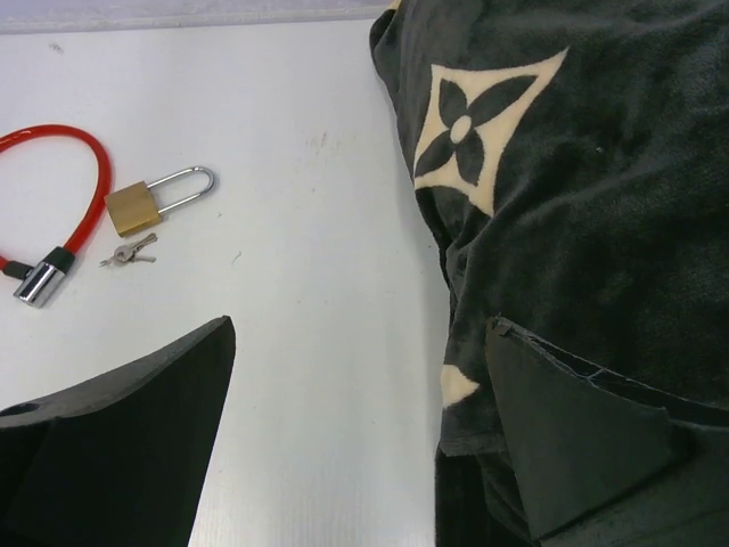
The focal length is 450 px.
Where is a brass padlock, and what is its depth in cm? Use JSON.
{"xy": [132, 207], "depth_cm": 46.1}
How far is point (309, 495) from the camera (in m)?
0.349
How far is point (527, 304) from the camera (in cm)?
24.6
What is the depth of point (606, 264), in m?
0.212
